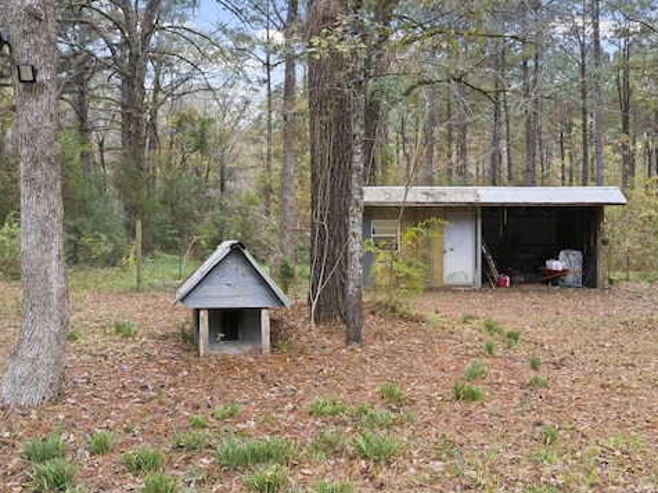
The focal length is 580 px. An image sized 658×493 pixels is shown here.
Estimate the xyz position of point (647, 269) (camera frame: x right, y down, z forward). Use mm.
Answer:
(9043, 652, 15891)

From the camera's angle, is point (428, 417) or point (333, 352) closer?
point (428, 417)

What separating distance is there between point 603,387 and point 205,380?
11.3 ft

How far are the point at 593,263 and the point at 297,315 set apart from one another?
31.1 feet

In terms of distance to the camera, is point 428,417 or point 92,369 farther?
point 92,369

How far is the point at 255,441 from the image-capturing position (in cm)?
374

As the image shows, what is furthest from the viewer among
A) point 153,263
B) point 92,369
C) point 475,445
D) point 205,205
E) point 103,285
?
point 205,205

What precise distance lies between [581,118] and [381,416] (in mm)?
25256

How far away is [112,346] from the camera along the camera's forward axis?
592 cm

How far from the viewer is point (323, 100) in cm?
665

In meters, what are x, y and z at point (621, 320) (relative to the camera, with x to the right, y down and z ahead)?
(4.28, 1.09, 8.26)

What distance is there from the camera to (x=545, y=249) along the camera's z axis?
1561 cm

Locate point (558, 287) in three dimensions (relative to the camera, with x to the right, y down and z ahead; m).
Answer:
(5.44, 0.97, 13.38)

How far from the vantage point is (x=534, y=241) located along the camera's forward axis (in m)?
15.6

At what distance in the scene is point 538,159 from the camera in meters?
30.3

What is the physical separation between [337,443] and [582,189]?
35.3ft

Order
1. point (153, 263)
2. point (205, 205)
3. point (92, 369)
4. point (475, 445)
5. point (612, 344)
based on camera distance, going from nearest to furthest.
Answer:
point (475, 445) < point (92, 369) < point (612, 344) < point (153, 263) < point (205, 205)

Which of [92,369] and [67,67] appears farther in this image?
[67,67]

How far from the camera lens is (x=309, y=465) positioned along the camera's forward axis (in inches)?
140

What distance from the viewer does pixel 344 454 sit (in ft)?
12.1

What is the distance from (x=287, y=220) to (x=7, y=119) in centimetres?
703

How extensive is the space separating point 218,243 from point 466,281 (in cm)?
708

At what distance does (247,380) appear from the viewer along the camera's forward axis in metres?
5.03
